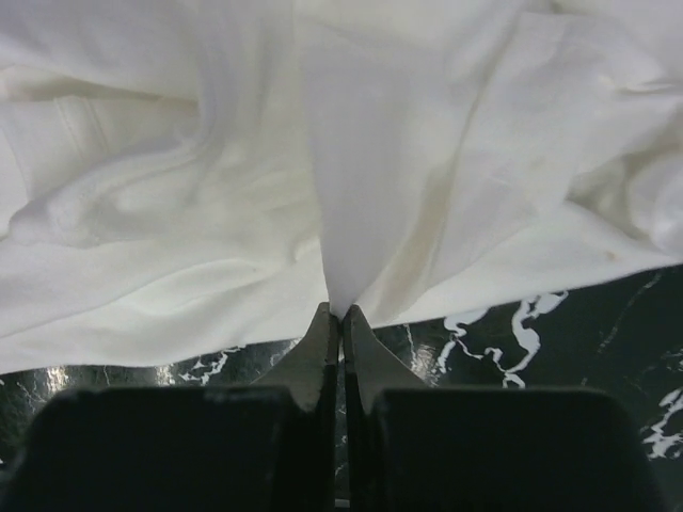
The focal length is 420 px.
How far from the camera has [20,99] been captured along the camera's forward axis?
0.500 ft

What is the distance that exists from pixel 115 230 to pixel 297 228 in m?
0.07

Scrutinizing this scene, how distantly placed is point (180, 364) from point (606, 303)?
0.825ft

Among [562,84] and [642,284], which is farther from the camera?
[642,284]

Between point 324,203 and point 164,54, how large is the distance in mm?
81

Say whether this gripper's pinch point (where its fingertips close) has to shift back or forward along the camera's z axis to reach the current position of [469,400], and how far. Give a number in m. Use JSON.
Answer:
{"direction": "back", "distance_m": 0.115}

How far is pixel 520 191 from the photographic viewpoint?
17.5 centimetres

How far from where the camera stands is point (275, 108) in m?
0.16

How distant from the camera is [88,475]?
0.03m

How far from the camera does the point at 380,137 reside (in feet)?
0.56

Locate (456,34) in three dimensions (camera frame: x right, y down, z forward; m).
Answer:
(0.040, -0.082, 0.150)

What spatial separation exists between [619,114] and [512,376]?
0.17 metres

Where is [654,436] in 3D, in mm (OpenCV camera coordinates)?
(229, 130, 306)

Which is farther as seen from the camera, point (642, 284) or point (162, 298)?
point (642, 284)

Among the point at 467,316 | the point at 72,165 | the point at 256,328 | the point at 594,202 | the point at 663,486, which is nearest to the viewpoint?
the point at 72,165

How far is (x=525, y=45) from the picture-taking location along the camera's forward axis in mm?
152

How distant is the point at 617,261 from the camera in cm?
18.9

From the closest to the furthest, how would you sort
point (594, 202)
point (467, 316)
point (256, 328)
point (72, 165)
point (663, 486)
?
point (72, 165), point (594, 202), point (256, 328), point (467, 316), point (663, 486)

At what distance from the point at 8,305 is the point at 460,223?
0.664 feet

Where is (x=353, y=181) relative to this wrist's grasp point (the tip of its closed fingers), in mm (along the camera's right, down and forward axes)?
(5, -53, 30)

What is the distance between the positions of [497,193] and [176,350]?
0.576 feet

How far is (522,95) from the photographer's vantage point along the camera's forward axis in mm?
157

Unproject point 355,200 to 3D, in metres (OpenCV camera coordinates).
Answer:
(0.004, -0.027, 0.183)

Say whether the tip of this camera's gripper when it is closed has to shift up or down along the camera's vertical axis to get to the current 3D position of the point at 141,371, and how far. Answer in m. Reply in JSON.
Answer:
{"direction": "down", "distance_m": 0.047}

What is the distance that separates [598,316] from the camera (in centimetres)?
24.4

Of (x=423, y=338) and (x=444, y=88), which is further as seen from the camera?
(x=423, y=338)

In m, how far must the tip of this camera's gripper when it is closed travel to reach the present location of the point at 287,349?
0.11
